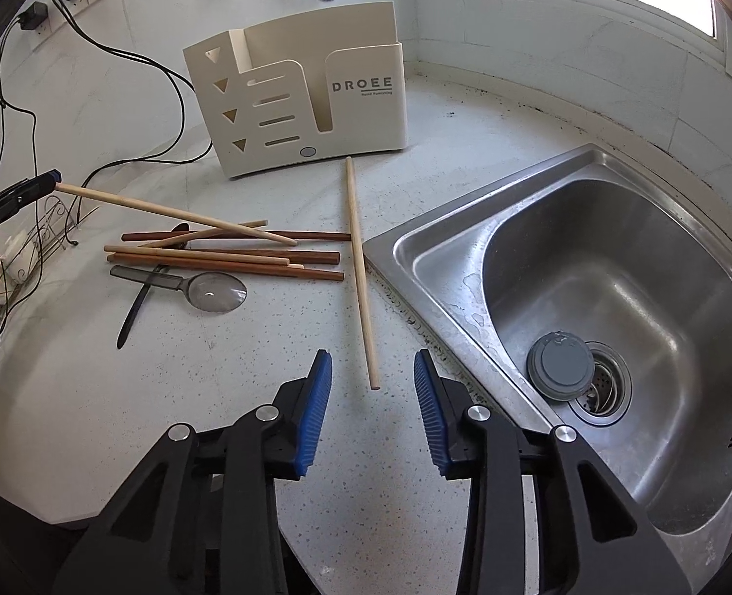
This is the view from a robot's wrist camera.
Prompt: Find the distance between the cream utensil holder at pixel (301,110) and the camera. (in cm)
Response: I'd say 24.2 centimetres.

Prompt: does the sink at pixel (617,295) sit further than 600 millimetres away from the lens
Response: No.

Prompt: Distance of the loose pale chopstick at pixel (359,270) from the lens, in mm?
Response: I'd say 181 millimetres.

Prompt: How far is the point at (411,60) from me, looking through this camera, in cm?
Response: 54.0 centimetres or so.

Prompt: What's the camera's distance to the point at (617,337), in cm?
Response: 28.3 centimetres.

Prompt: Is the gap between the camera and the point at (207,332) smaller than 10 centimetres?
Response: No.

